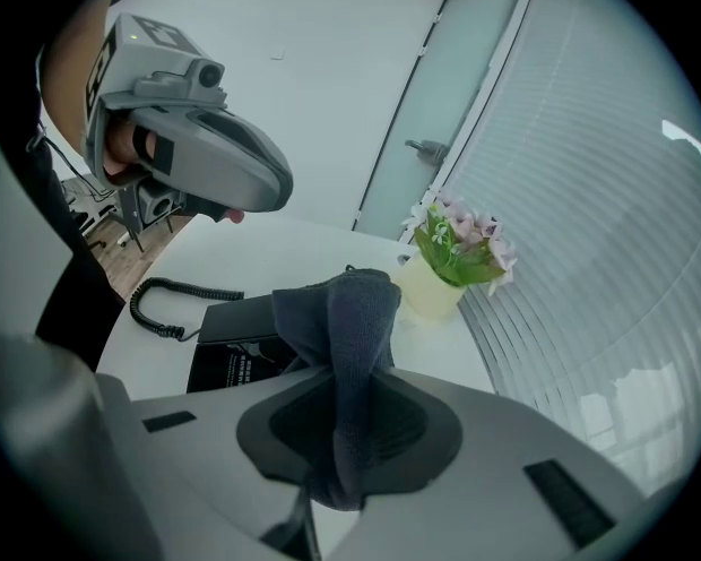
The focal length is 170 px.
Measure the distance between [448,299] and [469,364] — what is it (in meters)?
0.132

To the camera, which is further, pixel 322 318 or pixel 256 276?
pixel 256 276

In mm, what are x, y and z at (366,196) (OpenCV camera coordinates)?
(136, -702, 1331)

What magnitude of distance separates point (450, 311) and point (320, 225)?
359 millimetres

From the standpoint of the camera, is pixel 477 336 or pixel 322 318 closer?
pixel 322 318

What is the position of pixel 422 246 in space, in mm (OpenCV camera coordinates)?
(126, -60, 283)

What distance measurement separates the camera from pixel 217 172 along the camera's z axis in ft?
0.220

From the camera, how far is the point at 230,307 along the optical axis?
0.164m

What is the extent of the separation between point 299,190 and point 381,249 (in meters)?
1.230

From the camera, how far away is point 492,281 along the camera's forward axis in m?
0.209

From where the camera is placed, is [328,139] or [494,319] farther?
[328,139]

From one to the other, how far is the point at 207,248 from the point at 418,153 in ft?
2.406

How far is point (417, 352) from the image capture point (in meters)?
0.251

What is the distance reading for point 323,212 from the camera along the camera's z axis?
1.469 m

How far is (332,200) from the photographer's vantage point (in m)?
1.393

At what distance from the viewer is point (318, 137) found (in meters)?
1.008

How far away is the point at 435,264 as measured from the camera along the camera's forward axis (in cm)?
27.3

